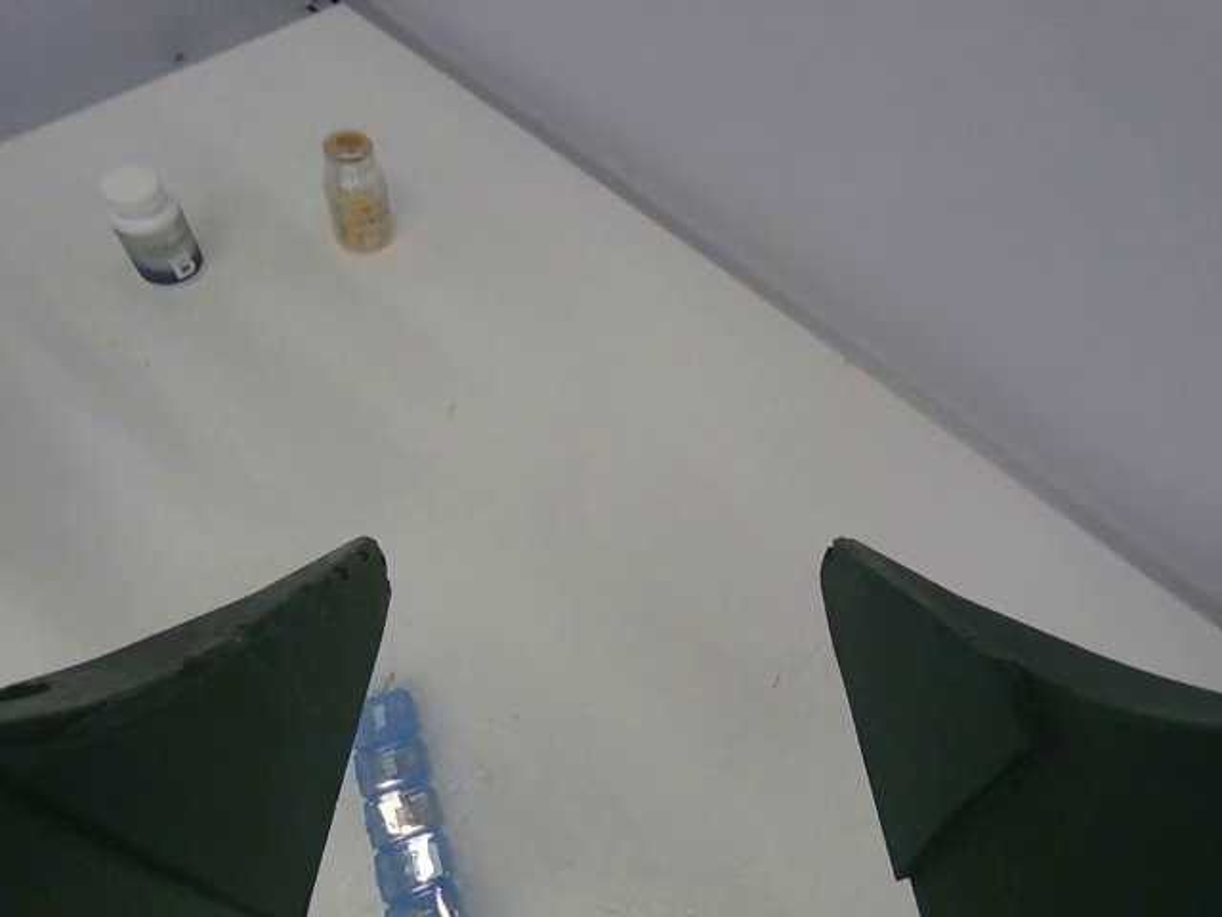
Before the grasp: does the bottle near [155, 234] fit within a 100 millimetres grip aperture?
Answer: yep
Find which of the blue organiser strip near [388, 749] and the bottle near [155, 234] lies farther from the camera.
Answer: bottle
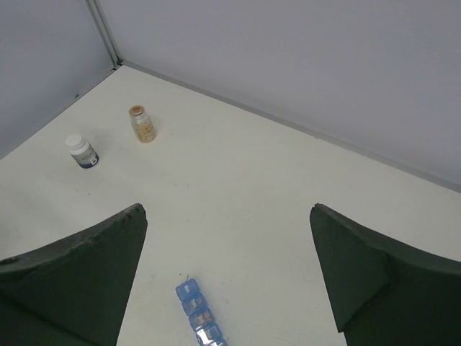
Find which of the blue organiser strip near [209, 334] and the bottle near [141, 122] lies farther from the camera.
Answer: bottle
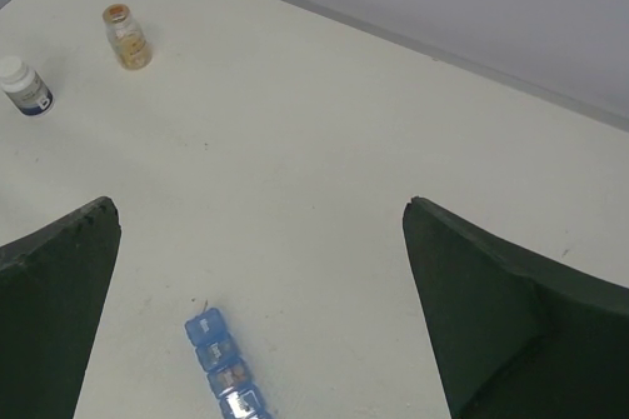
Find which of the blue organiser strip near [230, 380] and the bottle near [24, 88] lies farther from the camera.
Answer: bottle
